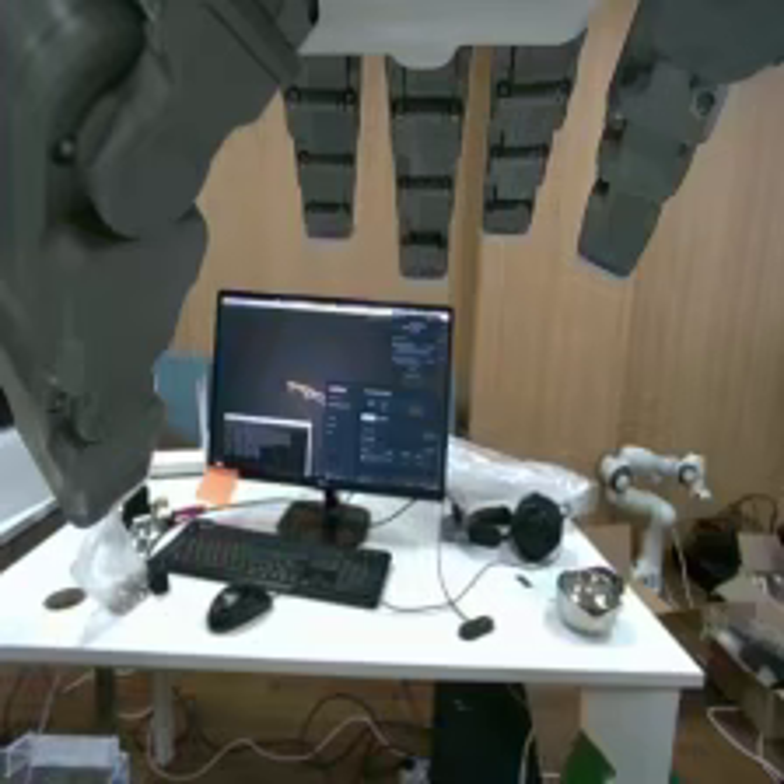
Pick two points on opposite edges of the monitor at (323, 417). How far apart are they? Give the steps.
Physical size ≈ 54.8 cm
Edge pixels: (210, 409), (447, 427)
Size in the image = √((447 − 210)² + (427 − 409)²) = 238 px
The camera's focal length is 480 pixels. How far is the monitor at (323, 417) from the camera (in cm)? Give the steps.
Depth = focal length × physical size ÷ size in the image = 480 × 54.8 ÷ 238 = 110.5 cm
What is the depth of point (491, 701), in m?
1.096
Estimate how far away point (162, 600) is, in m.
0.828
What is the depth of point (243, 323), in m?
1.112
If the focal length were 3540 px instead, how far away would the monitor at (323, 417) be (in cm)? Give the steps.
Depth = focal length × physical size ÷ size in the image = 3540 × 54.8 ÷ 238 = 815.1 cm
